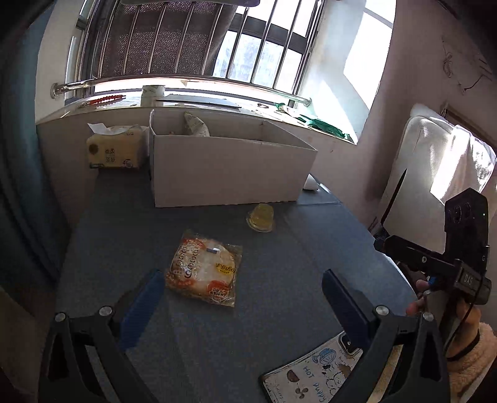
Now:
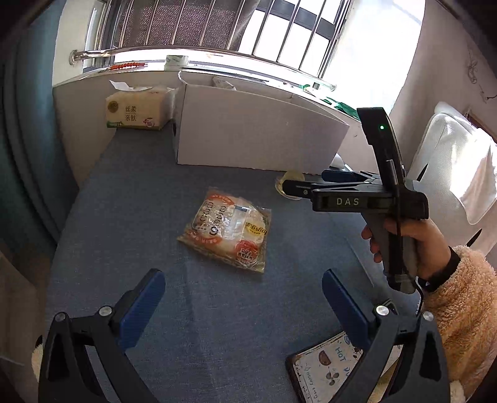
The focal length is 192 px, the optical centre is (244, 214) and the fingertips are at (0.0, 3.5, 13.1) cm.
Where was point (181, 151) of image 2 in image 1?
[157, 197]
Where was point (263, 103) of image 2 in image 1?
[230, 144]
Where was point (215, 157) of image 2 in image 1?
[189, 199]
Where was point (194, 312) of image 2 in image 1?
[177, 343]
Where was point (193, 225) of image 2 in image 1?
[170, 269]
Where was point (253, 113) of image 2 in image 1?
[220, 156]
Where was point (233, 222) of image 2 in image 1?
[205, 265]
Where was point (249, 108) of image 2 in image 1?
[215, 151]
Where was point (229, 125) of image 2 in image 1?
[198, 169]
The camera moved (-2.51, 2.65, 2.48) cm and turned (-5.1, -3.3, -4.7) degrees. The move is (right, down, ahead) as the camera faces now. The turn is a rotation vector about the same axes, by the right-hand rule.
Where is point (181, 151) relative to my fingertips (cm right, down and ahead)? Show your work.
In image 1: (157, 197)
Lens distortion: too large to triangulate
Depth by eye ≈ 24.9 cm
Right of the camera ≈ -8.9 cm
Down from the camera ≈ -8.9 cm
From the fingertips = (right, down, depth) − fingertips = (-8.9, -8.9, 24.9) − (0.0, 3.5, 13.1) = (-8.9, -12.4, 11.8) cm
Between the fingers? no
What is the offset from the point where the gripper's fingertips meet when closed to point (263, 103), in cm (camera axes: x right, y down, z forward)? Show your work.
In image 1: (230, 144)
Lens distortion: too large to triangulate
Depth by eye ≈ 21.9 cm
Right of the camera ≈ 2.4 cm
Down from the camera ≈ -14.7 cm
From the fingertips = (right, down, depth) − fingertips = (2.4, -14.7, 21.9) − (0.0, 3.5, 13.1) = (2.4, -18.2, 8.8) cm
Between the fingers? no
